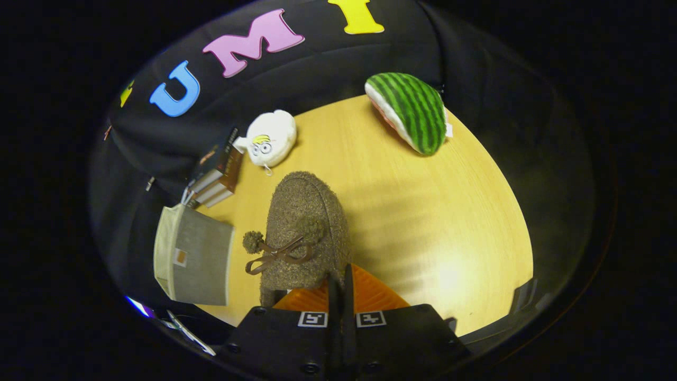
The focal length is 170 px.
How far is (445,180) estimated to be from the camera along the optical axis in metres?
0.276

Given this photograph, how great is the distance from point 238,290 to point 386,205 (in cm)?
40.5

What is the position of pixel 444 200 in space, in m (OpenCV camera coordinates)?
(0.170, 0.007, 0.260)

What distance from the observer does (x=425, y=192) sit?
0.918 ft

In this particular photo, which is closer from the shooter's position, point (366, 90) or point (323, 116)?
point (366, 90)

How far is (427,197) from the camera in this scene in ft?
0.903

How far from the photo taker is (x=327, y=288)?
0.336 feet

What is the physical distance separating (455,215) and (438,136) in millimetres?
169

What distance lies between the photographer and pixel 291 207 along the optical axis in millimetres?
140

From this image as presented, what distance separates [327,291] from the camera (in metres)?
0.095

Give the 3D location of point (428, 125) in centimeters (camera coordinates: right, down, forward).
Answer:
(15.8, -15.4, 26.9)

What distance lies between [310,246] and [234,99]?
79.4 centimetres

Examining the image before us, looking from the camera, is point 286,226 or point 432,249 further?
point 432,249

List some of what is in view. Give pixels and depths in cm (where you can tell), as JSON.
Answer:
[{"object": "fuzzy brown shoe", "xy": [307, 227]}, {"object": "pale wooden table", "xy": [449, 211], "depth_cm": 24.7}, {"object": "grey storage box", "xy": [193, 259]}, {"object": "watermelon-slice plush", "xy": [410, 110], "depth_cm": 26.6}, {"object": "white plush toy", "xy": [270, 137], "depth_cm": 39.5}]

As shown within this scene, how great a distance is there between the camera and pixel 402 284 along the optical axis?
21.7 centimetres

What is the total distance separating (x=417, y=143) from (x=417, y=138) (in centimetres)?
1.2

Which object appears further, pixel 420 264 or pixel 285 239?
pixel 420 264

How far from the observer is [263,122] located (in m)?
0.402
